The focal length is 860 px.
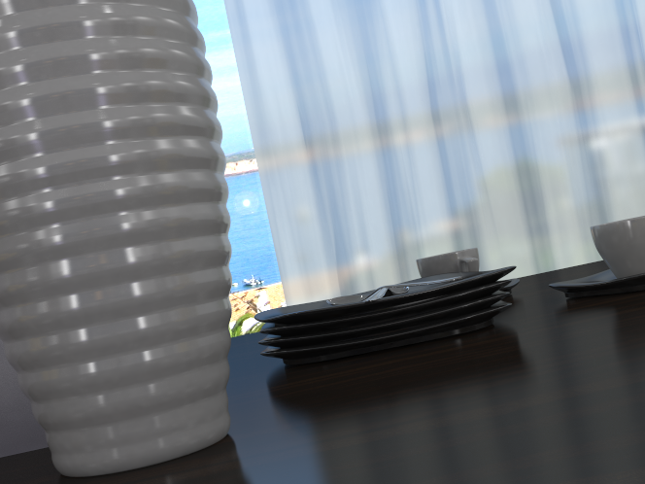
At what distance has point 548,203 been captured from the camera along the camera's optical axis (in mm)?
3670

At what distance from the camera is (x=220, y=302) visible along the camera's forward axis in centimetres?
45

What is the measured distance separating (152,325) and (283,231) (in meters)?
3.14

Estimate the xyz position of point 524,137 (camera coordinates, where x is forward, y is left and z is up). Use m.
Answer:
(3.66, -0.85, 0.44)

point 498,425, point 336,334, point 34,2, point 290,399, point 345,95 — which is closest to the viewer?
point 498,425

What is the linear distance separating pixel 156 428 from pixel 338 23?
3312 mm

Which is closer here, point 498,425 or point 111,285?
point 498,425

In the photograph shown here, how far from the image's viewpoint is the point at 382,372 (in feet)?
1.94

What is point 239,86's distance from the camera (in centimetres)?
375

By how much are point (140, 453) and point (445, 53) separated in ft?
11.2

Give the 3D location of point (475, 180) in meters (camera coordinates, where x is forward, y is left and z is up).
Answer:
(3.64, -0.64, 0.26)

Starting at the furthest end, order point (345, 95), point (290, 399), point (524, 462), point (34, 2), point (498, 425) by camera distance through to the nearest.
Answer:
point (345, 95) > point (290, 399) > point (34, 2) > point (498, 425) > point (524, 462)

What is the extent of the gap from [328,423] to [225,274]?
9 centimetres

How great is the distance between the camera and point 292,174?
3.54 meters

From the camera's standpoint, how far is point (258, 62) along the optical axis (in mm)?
3581

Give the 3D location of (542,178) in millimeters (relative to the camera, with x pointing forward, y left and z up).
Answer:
(3674, -935, 270)

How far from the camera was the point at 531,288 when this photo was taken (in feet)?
3.66

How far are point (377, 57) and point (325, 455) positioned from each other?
11.1ft

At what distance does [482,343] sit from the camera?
642 millimetres

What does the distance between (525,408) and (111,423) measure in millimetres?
197

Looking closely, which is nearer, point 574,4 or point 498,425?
point 498,425

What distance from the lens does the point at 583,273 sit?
120 centimetres

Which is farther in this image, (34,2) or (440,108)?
(440,108)
